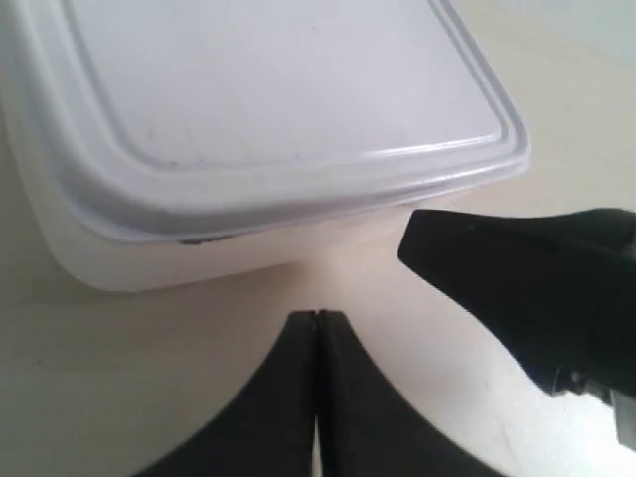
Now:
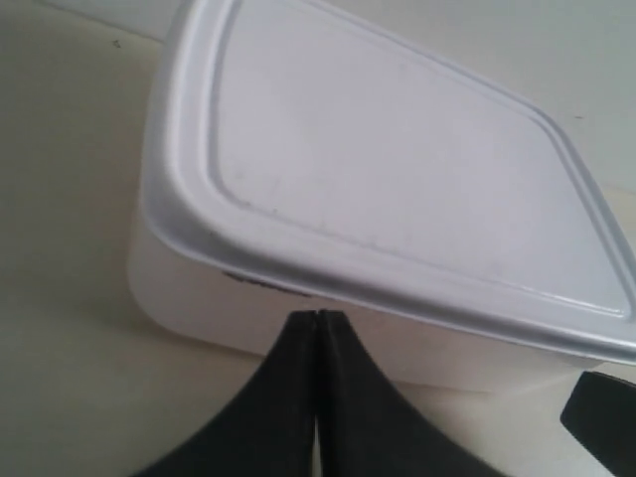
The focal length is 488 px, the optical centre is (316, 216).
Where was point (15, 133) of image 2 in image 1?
out of view
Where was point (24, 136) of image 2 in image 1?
out of view
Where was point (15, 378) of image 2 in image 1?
out of view
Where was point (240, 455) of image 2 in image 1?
on the gripper
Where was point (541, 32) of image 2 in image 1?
out of view
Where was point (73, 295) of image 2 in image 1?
out of view
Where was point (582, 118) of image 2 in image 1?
out of view
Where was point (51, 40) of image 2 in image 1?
out of view
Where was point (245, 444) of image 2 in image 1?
on the gripper
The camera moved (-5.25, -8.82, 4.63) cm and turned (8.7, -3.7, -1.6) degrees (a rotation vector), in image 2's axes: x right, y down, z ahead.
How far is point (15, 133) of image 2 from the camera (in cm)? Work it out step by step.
In image 1: out of view, so can't triangulate
Depth ≈ 16.5 cm
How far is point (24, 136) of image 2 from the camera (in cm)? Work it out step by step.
In image 1: out of view, so can't triangulate
Depth ≈ 16.6 cm
